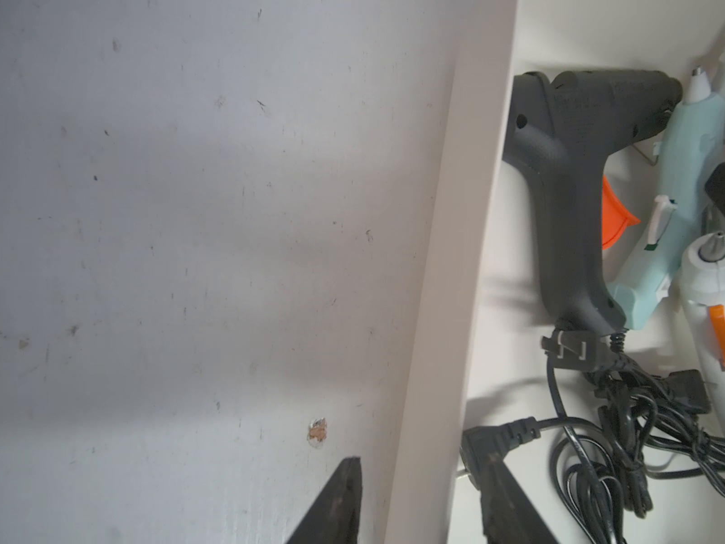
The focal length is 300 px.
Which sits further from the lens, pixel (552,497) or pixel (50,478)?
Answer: pixel (552,497)
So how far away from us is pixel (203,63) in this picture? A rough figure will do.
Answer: 0.16m
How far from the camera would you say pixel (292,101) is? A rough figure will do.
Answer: 0.16m
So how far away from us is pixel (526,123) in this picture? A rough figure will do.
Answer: 0.16m
